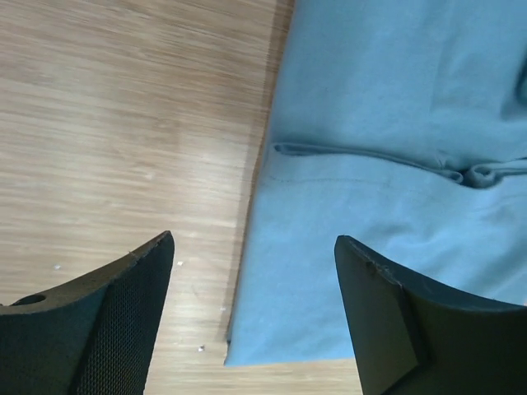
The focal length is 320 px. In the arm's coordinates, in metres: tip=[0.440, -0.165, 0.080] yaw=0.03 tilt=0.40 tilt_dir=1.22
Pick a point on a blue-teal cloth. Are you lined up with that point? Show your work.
Blue-teal cloth: pixel (396, 151)
Where the gripper would land: (242, 180)
Error right in the picture ≈ 0.098 m
Error up in the picture ≈ 0.017 m
Picture right, in the arm's axes = (cos(yaw), sin(yaw)) = (cos(0.03), sin(0.03)) = (1.000, 0.030)
Picture up, in the arm's axes = (-sin(yaw), cos(yaw)) = (-0.030, 1.000)
Move = error right × picture right + error up × picture up = 0.098 × (1.000, 0.030) + 0.017 × (-0.030, 1.000) = (0.097, 0.020) m
New position = tip + move = (0.440, -0.165) + (0.097, 0.020) = (0.537, -0.145) m
Distance to move = √(0.097² + 0.020²) = 0.099 m
Lined up (within 0.02 m)? 0.099 ≥ 0.02, so no
